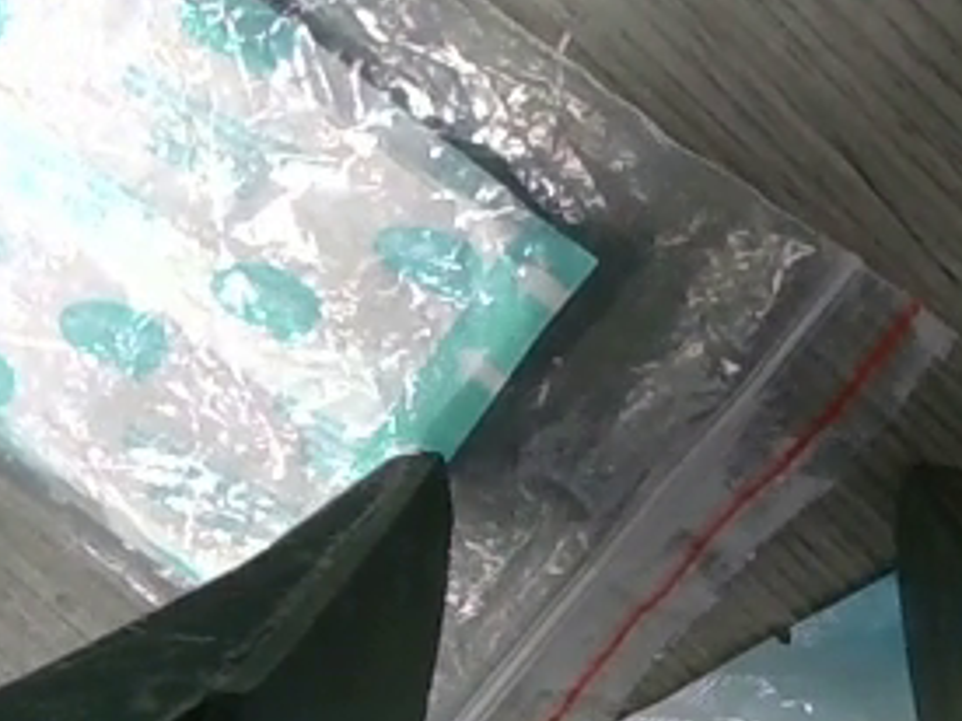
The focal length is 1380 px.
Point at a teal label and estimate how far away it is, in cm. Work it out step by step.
Pixel: (127, 337)
Endpoints: (65, 308), (165, 358)
Apparent span = sqrt((165 - 65)^2 + (358 - 308)^2) = 112 px
Real span ≈ 1.3 cm
Distance from the camera = focal length * real span / apparent span = 1380 * 1.3 / 112 = 16.0 cm
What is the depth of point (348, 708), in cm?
11.0
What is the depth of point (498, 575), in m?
0.159
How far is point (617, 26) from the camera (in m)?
0.138
